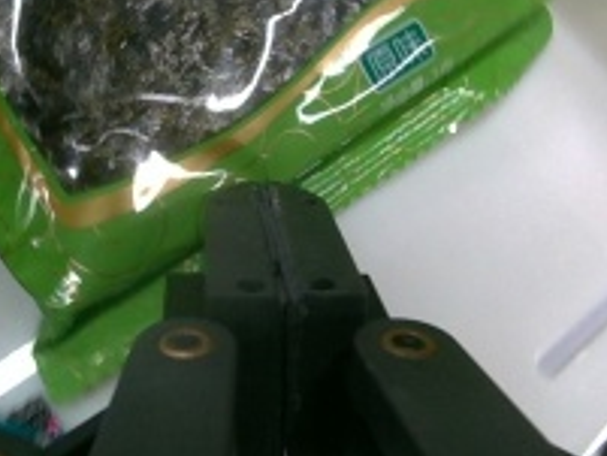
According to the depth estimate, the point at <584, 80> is 14 cm from the camera.
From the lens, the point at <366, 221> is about 12 cm away.
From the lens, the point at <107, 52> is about 9 cm away.
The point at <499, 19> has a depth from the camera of 12 cm.
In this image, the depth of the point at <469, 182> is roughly 13 cm.
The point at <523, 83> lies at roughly 14 cm from the camera.
